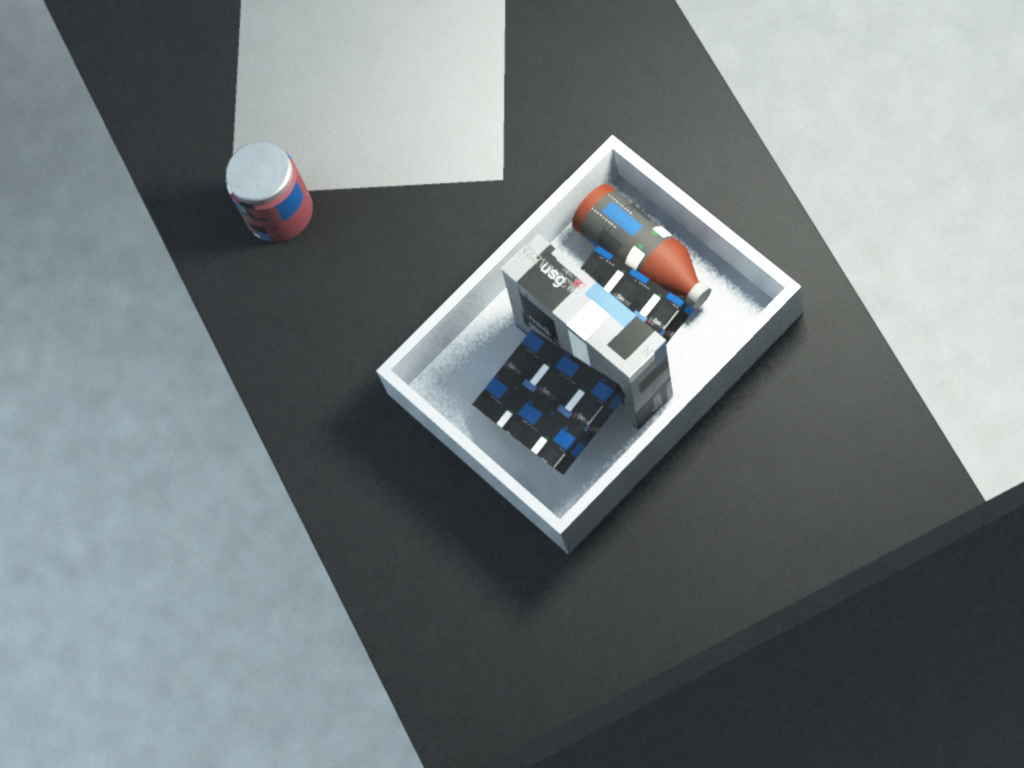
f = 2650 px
How far off is the bottle at (639, 243) from whoever took this picture, in feet? No need to be exact.
10
Estimate how far from the lens the jar at (268, 191) is. [feet] No need to be exact.
10
Which object lies further away from the lens, the book at (565, 386) or the spot at pixel (62, 400)?
spot at pixel (62, 400)
How far does the box at (589, 326) lie from the point of view of this shot, in feet? No need to be exact.
10
Need the closer of the spot at pixel (698, 698) and the spot at pixel (549, 71) to the camera.
spot at pixel (698, 698)
Say the depth of the spot at pixel (943, 14). [feet] No need to be exact.
14
Where along the depth axis is the spot at pixel (405, 533), counting from the camera, in feet? No need to be exact.
10
What is the depth value of the spot at pixel (759, 316), in feet? No need to be exact.
10
